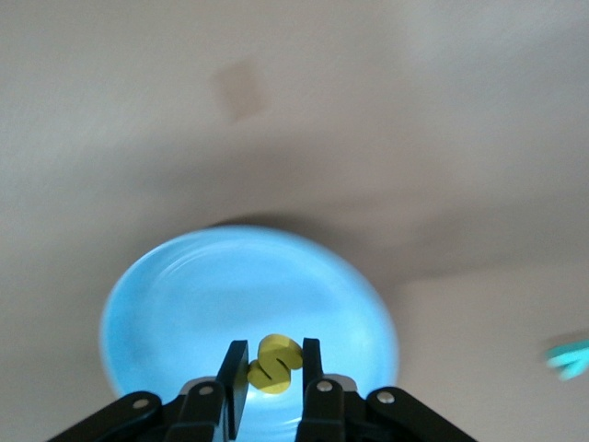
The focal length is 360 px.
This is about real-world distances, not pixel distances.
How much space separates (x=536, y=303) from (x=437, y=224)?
9.0 centimetres

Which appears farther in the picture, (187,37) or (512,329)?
(512,329)

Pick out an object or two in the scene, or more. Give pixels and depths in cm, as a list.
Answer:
- blue plate (185, 295): 24.2 cm

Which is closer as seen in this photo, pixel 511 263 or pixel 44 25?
pixel 44 25

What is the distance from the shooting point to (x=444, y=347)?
0.829ft

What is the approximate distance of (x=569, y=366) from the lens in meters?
0.249

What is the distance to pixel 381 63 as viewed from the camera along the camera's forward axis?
0.633ft

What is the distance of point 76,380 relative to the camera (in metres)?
0.285

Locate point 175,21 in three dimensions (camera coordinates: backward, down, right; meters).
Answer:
(-0.192, -0.111, -0.066)

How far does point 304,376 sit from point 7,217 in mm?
234

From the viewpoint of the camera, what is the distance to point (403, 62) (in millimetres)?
192

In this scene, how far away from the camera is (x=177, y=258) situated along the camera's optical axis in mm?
228

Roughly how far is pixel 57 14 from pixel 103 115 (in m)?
0.055

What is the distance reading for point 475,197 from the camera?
21.5cm

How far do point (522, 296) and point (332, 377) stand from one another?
17.1cm

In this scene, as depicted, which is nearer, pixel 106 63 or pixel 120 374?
pixel 106 63

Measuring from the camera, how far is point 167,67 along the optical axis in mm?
200

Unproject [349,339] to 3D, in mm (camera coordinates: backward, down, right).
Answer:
(-244, 78, 36)
